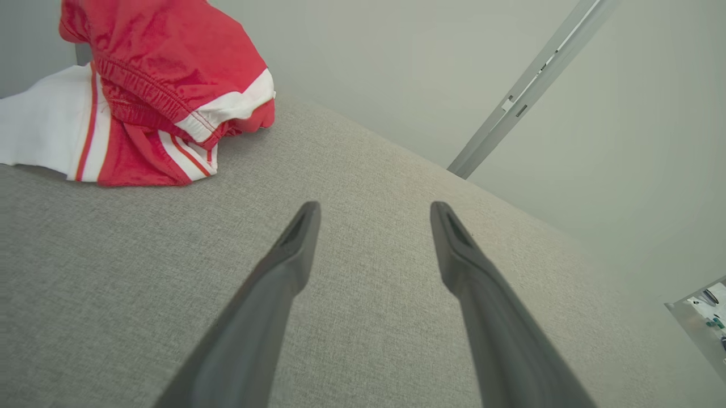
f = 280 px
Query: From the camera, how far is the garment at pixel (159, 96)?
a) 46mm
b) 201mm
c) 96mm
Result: b)
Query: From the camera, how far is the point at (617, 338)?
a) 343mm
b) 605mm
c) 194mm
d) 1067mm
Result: a)
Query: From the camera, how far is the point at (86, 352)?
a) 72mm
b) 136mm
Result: b)
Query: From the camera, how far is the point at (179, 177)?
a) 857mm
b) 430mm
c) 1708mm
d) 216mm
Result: d)
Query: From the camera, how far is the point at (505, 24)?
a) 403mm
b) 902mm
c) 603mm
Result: c)
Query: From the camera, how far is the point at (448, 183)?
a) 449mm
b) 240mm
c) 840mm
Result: a)
